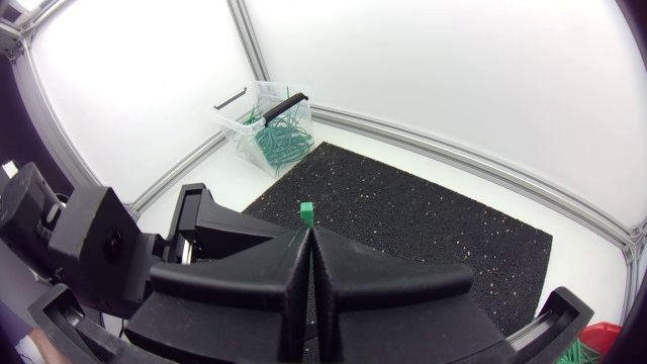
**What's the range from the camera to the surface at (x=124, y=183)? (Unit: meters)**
0.58 meters

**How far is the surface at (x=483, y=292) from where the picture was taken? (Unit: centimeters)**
24 centimeters

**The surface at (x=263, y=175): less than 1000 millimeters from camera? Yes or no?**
yes

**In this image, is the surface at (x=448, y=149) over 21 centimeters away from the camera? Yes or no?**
yes

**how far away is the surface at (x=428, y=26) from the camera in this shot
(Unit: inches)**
13 inches

